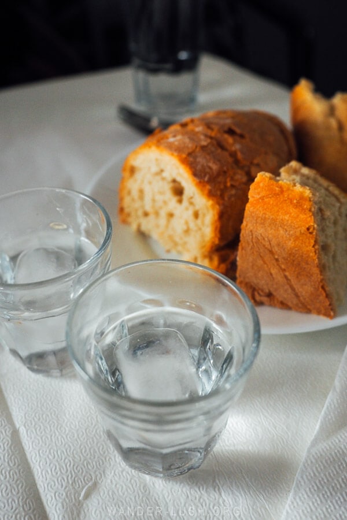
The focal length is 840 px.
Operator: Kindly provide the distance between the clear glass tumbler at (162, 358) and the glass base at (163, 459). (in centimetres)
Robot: 4.2 centimetres
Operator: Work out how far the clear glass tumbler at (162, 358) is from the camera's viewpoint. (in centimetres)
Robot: 34.9 centimetres
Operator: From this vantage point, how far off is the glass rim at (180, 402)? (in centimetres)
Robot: 30.0 centimetres
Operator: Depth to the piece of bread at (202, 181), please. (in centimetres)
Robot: 42.6 centimetres
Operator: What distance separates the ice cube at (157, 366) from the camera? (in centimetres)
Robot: 34.5 centimetres
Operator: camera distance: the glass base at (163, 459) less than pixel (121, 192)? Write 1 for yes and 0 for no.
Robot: 1
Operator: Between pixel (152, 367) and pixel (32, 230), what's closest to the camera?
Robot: pixel (152, 367)
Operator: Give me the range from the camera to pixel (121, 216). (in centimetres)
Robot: 49.0 centimetres
